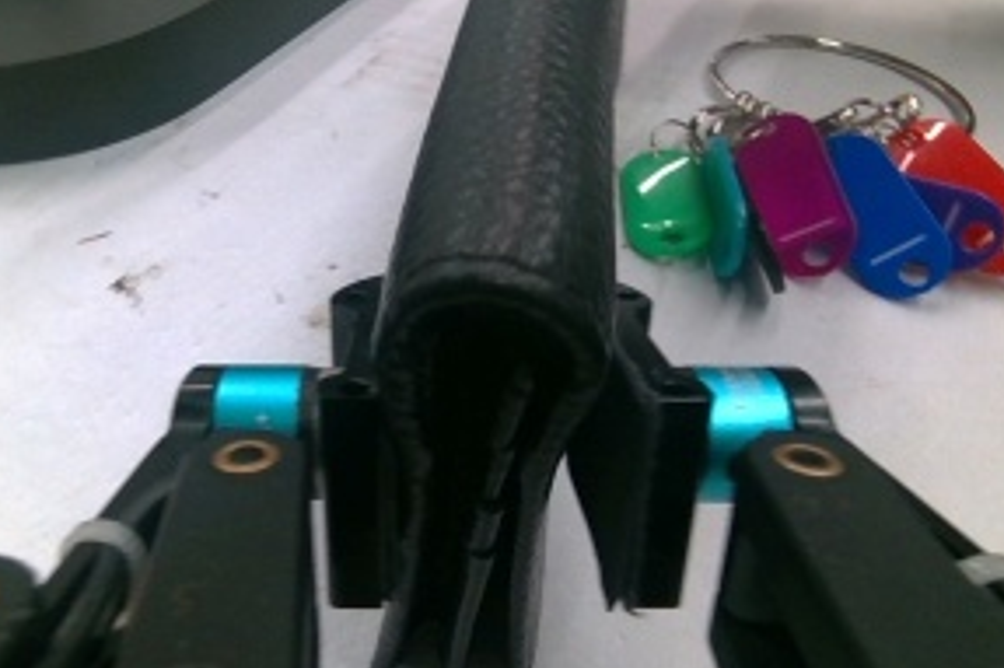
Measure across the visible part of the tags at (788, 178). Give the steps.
Actual span ~ 4.7 cm
Opposite edges: (766, 117), (825, 274)
Apparent span = sqrt((825 - 766)**2 + (274 - 117)**2) = 168 px
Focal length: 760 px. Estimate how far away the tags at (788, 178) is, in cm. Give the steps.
Depth = focal length * actual span / apparent span = 760 * 4.7 / 168 = 21.3 cm
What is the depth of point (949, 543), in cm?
6.5
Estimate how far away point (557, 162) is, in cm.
8.2
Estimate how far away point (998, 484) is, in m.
0.158
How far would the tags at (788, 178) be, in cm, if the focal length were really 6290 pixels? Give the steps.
Depth = focal length * actual span / apparent span = 6290 * 4.7 / 168 = 176.0 cm
